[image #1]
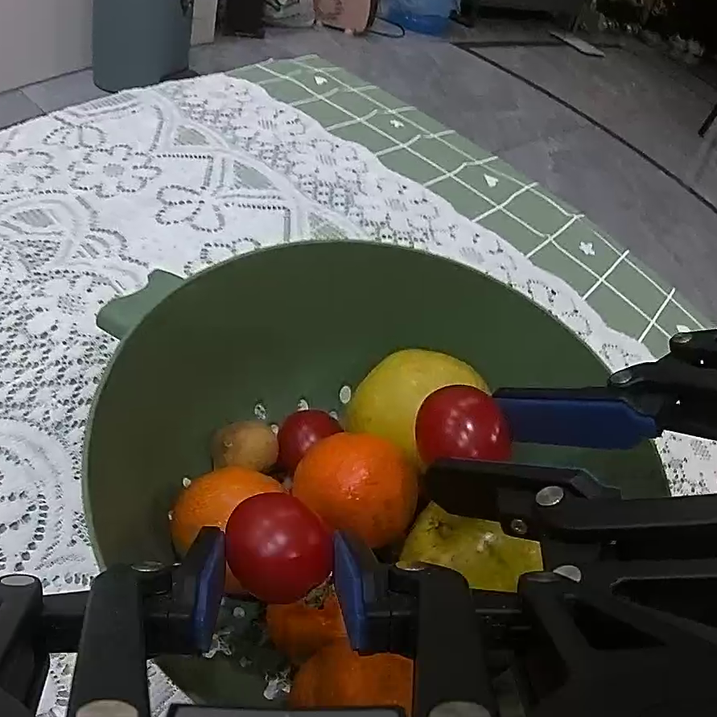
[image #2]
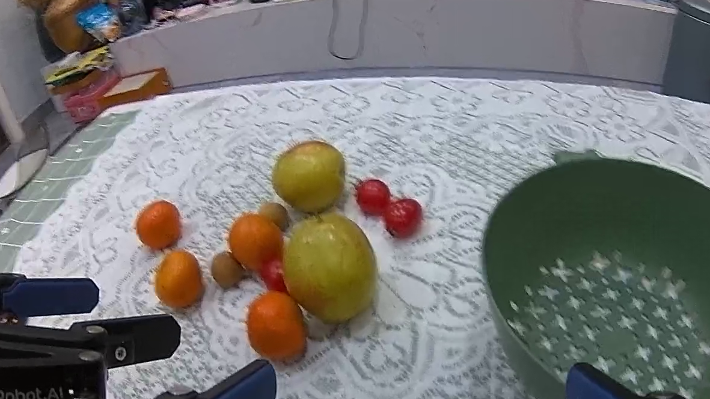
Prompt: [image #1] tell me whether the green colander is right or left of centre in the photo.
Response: left

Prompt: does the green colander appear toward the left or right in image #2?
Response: right

